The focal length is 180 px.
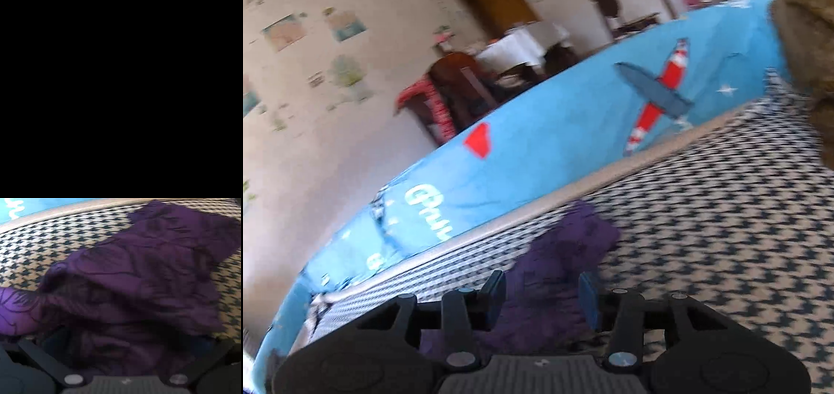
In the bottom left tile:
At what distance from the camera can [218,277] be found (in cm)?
24.4

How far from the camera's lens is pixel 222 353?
0.237ft

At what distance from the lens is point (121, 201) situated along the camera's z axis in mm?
367

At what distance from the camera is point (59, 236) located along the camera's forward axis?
29.8 centimetres

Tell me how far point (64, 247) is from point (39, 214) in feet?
0.485

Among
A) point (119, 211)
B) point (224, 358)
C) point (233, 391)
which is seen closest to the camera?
point (233, 391)

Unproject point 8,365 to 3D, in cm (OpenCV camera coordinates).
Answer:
(-4.9, 3.1, 6.2)

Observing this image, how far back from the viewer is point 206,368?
0.064 meters

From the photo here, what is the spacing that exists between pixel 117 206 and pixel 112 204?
0.012 m

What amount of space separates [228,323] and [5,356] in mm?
235

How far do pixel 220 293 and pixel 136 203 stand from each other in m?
0.280

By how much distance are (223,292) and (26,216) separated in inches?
16.69

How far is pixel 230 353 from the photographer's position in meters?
0.074

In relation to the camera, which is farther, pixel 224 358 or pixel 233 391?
pixel 224 358

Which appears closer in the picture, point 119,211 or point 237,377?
point 237,377

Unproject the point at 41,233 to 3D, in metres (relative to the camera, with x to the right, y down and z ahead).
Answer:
(-0.156, -0.118, 0.305)

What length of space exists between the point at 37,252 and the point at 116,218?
0.168 m

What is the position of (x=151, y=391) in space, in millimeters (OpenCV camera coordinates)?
(10, 33, 55)

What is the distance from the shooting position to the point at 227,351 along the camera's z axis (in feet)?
0.238

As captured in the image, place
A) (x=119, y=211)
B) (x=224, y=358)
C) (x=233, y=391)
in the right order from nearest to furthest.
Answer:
(x=233, y=391)
(x=224, y=358)
(x=119, y=211)

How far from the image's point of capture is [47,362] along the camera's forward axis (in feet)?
0.231

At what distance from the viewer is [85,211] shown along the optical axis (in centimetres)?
35.6
